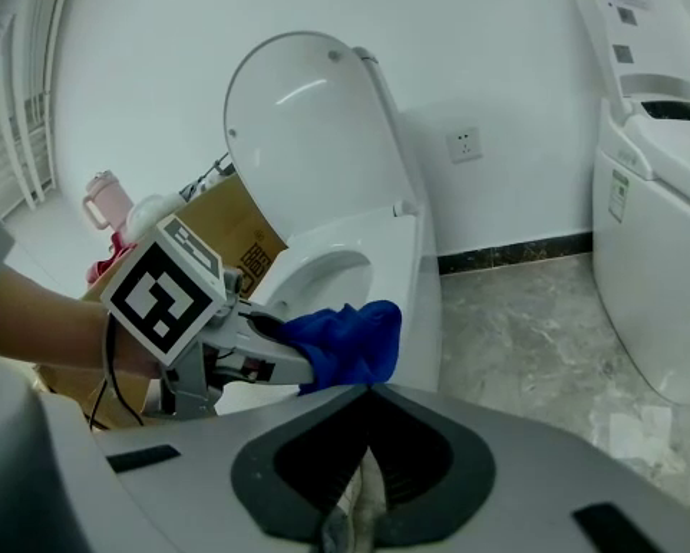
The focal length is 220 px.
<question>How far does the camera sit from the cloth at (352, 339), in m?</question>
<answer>0.197 m</answer>
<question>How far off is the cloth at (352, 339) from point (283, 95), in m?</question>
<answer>0.439 m</answer>
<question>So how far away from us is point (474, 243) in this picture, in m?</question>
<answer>0.668 m</answer>
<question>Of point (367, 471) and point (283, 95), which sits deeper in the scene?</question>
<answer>Point (367, 471)</answer>
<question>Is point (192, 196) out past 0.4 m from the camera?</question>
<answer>Yep</answer>
